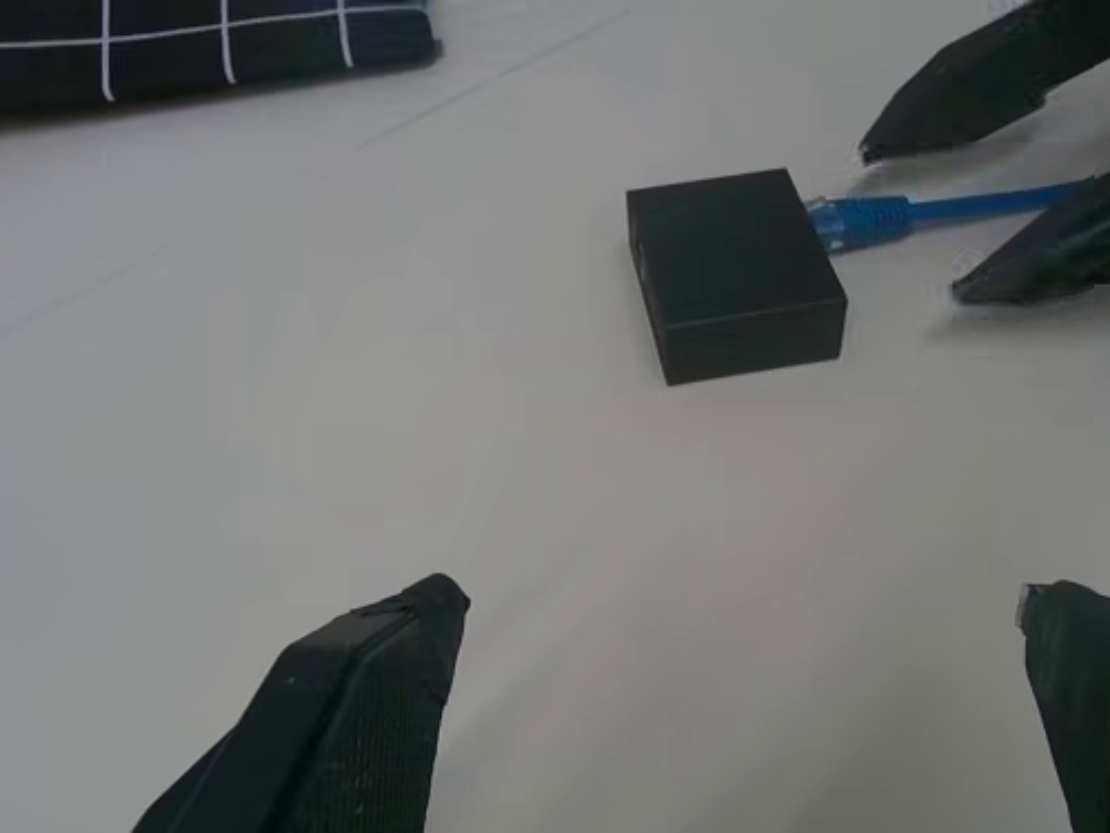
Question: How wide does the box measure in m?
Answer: Approx. 0.045 metres.

